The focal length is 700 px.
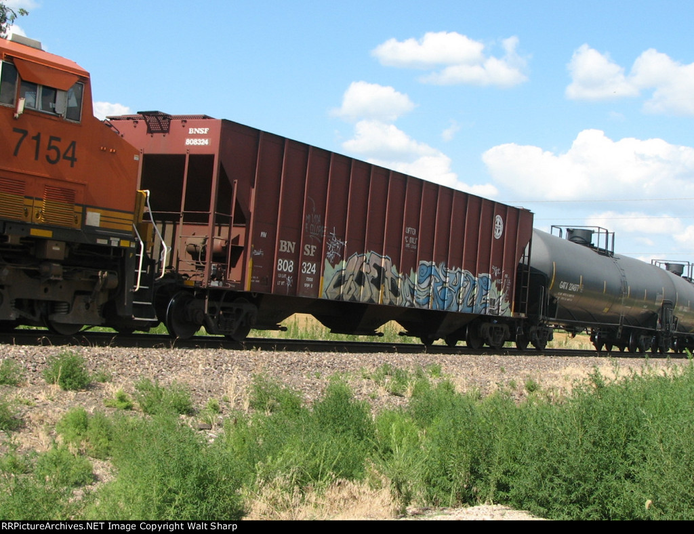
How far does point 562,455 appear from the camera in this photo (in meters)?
7.31

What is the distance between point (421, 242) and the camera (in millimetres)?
18906

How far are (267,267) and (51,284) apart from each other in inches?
180

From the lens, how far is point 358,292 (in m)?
16.9

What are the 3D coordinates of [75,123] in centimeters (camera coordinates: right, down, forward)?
(-444, -234, 1152)

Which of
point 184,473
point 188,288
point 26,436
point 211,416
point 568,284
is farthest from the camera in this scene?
point 568,284

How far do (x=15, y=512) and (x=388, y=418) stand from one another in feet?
17.0

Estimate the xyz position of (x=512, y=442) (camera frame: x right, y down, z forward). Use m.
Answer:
(1.85, 1.97, 7.88)

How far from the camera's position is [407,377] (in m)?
12.8

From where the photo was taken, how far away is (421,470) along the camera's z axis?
7730mm

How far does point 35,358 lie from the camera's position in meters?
9.49

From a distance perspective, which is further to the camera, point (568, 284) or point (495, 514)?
point (568, 284)

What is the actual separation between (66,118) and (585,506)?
9.46 meters

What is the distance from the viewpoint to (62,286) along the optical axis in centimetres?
1168

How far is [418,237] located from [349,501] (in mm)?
12289

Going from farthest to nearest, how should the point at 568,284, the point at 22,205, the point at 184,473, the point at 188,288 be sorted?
the point at 568,284 > the point at 188,288 > the point at 22,205 > the point at 184,473

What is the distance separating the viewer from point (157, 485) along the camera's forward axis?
6004 millimetres

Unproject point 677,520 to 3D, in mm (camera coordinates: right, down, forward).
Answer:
(2952, 2268, 6297)

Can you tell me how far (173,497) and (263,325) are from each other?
31.6 feet

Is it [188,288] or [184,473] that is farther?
[188,288]

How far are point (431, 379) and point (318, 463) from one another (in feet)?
19.9

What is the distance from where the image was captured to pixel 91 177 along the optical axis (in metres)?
11.8

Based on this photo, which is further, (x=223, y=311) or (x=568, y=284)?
(x=568, y=284)
